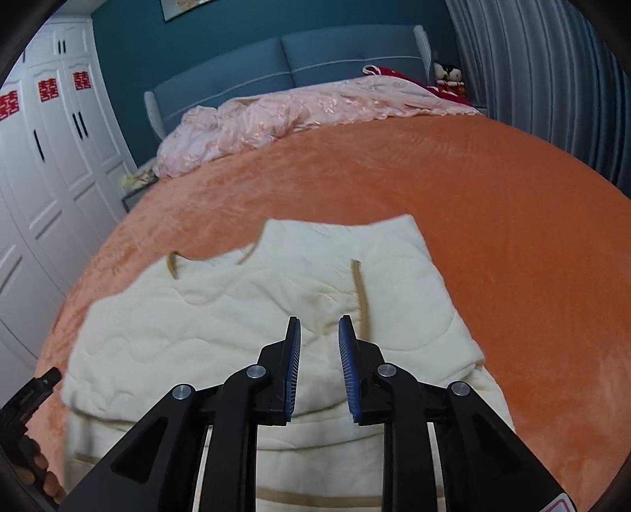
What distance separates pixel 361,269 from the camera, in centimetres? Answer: Approximately 22.2 centimetres
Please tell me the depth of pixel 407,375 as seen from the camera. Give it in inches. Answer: Approximately 2.8 inches
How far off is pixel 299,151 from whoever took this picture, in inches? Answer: Approximately 28.0 inches
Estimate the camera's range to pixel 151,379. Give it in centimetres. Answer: Approximately 16.8 centimetres
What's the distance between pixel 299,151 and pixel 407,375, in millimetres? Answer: Approximately 757 millimetres
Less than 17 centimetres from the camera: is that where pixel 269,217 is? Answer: No
